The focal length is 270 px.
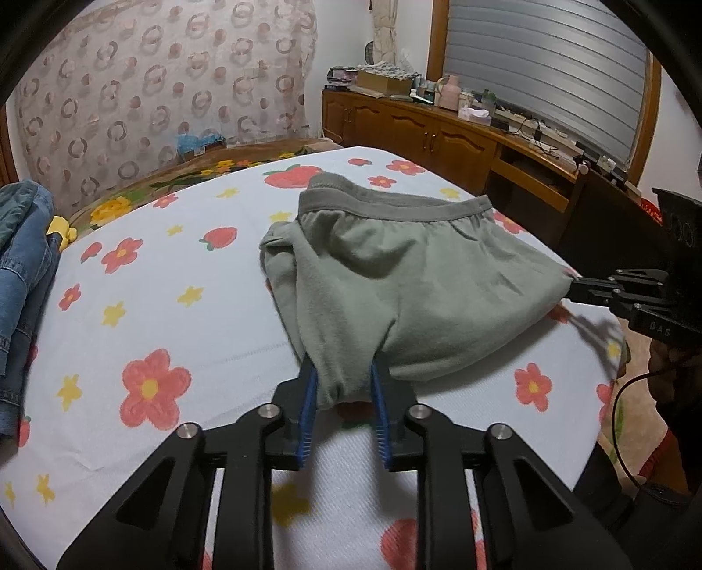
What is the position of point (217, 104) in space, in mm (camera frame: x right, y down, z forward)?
(-857, -1289, 1352)

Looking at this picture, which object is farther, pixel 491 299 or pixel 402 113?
pixel 402 113

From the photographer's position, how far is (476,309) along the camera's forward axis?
137 mm

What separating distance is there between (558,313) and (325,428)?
21.0 centimetres

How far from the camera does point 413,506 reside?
9.3 cm

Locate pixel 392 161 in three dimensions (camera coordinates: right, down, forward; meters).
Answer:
(0.071, -0.198, 0.364)

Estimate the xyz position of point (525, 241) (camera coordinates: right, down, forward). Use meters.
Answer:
(0.198, -0.059, 0.245)

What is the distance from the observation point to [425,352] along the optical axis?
12.6 cm

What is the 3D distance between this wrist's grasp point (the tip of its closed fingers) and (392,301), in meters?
0.040

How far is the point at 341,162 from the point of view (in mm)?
342

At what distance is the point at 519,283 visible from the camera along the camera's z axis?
6.09 inches

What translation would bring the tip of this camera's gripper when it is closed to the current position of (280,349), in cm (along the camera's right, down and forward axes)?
(-3.6, -0.4, 1.9)

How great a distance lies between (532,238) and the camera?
0.824ft

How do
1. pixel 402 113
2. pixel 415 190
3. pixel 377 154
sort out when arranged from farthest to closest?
pixel 402 113, pixel 377 154, pixel 415 190

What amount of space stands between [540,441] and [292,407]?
143mm

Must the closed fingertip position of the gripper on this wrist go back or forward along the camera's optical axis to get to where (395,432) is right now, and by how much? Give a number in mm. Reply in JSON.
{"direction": "back", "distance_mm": 59}

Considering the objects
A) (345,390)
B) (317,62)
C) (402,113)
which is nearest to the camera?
(345,390)

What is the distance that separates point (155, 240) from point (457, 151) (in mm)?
1328

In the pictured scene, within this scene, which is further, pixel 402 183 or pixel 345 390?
pixel 402 183

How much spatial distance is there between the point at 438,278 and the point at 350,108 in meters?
1.915

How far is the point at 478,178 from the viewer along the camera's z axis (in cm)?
108.5

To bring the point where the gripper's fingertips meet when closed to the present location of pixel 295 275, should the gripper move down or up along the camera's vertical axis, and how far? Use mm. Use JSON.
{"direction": "up", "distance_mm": 47}

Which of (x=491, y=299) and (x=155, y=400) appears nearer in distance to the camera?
(x=155, y=400)

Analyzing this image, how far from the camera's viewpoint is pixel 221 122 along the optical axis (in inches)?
57.32

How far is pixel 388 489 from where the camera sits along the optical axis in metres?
0.100

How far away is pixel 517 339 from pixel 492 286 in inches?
1.89

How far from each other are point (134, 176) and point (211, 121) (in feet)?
2.167
